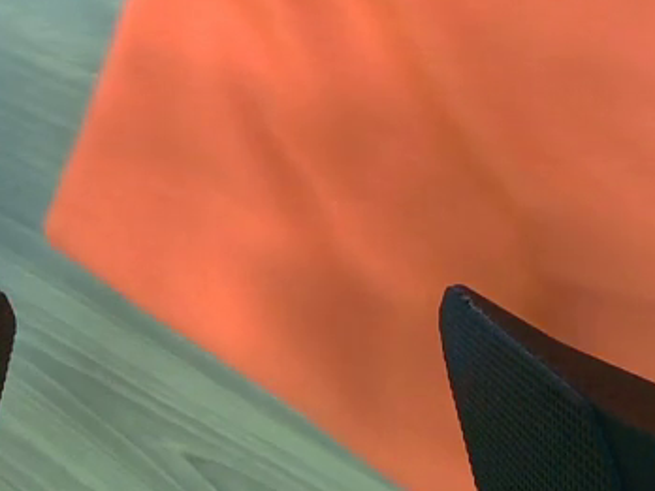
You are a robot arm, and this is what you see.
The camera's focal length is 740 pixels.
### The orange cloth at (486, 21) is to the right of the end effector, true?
yep

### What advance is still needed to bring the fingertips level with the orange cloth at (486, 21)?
2.2 inches

